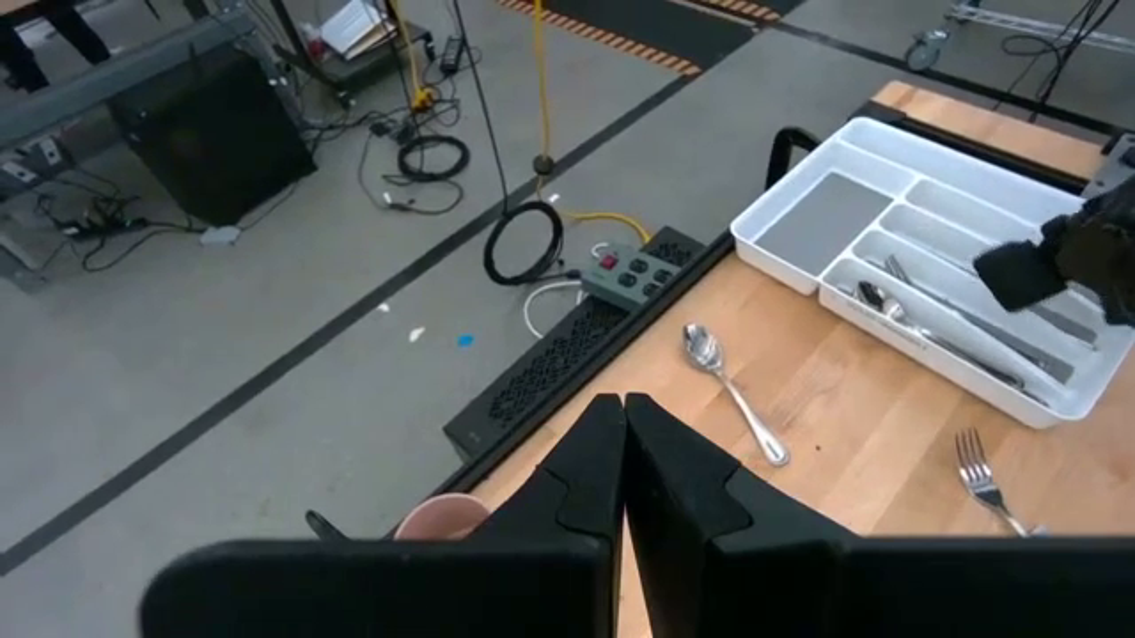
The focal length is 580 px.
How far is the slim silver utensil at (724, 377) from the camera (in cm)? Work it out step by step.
Actual size ~ 17.5 cm
Endpoints: (685, 326), (788, 459)
Size in pixels = sqrt((788 - 685)**2 + (459 - 326)**2) = 168 px
Distance = focal length * actual size / size in pixels = 580 * 17.5 / 168 = 60.4 cm
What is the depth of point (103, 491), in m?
1.597
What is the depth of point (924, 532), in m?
0.510
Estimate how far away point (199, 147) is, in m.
2.034
